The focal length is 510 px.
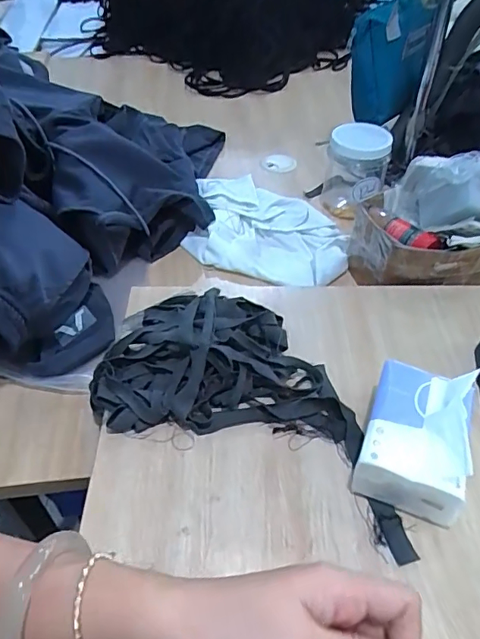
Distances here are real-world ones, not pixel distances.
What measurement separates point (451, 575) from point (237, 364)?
0.26 m

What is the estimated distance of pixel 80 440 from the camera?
1.712ft

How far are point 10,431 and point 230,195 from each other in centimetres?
45.3

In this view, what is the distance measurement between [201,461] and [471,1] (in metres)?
0.76

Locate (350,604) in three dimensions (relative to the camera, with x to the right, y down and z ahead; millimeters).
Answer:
(54, 139, 249)

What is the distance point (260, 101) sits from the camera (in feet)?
3.83

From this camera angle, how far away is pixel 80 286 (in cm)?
59.6

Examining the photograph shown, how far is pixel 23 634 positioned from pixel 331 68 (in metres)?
1.32

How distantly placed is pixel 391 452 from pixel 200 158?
71.2 cm

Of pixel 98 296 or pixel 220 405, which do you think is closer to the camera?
pixel 220 405

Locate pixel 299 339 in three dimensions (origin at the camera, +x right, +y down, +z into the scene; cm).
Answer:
(6.7, 2.3, 56.4)

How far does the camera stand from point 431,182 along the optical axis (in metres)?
0.66

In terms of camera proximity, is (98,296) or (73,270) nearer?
(73,270)

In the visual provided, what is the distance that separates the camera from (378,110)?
85.8 centimetres

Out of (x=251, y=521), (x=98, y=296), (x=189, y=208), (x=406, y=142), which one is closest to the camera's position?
(x=251, y=521)

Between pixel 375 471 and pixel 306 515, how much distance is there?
0.07m

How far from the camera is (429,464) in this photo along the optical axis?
41.0 centimetres

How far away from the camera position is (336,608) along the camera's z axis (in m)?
0.25

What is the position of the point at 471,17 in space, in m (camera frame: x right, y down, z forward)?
(0.349, -0.455, 0.758)

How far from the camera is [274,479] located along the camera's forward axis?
1.522ft

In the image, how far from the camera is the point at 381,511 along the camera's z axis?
1.445ft

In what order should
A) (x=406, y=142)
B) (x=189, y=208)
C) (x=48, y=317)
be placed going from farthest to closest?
(x=406, y=142) > (x=189, y=208) > (x=48, y=317)

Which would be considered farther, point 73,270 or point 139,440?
point 73,270
